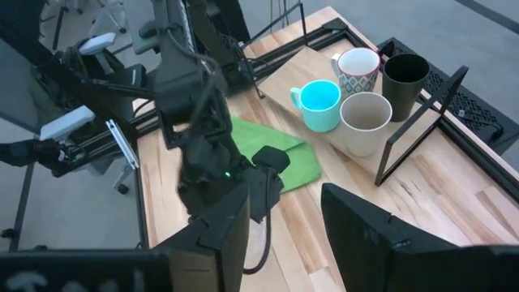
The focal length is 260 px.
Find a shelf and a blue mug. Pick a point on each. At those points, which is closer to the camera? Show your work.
Shelf: pixel (302, 69), depth ≈ 73.3 cm
Blue mug: pixel (319, 102), depth ≈ 58.8 cm
Depths: 58.8 < 73.3
Answer: blue mug
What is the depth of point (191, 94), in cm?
30.5
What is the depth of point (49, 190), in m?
2.09
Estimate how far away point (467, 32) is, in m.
1.76
